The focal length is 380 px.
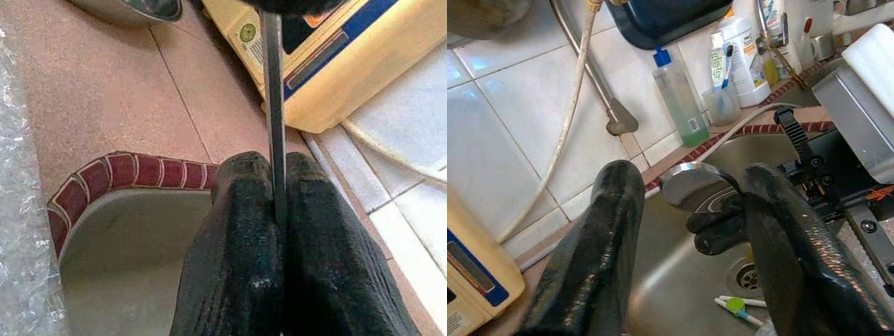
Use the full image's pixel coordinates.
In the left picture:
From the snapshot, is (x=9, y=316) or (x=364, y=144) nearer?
(x=9, y=316)

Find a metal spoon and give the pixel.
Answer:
(269, 94)

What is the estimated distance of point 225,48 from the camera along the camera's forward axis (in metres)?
0.442

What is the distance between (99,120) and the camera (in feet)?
0.711

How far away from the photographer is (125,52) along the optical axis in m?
0.283

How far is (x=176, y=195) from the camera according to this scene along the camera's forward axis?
0.814 feet

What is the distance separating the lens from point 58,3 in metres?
0.258

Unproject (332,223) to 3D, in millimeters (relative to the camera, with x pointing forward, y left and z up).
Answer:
(63, -19, -10)

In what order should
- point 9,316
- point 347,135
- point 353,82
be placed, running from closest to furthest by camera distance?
point 9,316
point 353,82
point 347,135

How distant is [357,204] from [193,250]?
0.423 meters

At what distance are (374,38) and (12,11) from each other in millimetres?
273

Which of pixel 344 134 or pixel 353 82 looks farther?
pixel 344 134

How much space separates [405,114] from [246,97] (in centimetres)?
20.2

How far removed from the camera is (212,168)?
0.894 feet

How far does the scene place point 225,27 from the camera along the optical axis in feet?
1.312

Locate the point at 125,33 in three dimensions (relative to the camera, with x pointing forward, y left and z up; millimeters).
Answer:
(299, 80, 109)

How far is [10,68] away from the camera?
13.6cm

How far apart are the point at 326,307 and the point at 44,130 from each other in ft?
0.551
